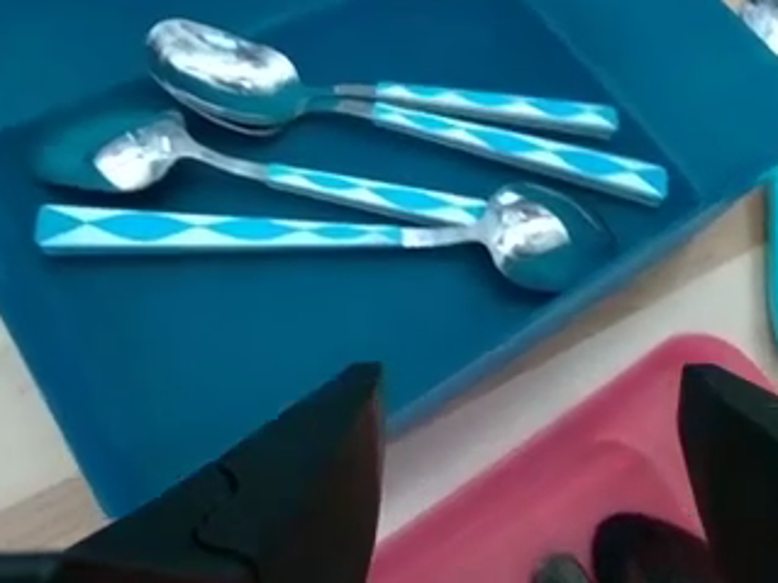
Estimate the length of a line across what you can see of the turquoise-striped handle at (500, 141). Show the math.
Physical size ~ 12.1 cm
Endpoints: (372, 104), (667, 189)
Size in pixels = sqrt((667 - 372)**2 + (189 - 104)**2) = 307 px
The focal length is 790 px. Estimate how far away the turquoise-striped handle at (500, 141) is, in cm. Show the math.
Depth = focal length * physical size / size in pixels = 790 * 12.1 / 307 = 31.1 cm
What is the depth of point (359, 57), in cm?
32.8
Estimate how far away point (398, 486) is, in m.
0.25
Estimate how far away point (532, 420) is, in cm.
27.2
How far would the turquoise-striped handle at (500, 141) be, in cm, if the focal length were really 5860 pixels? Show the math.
Depth = focal length * physical size / size in pixels = 5860 * 12.1 / 307 = 231.0 cm
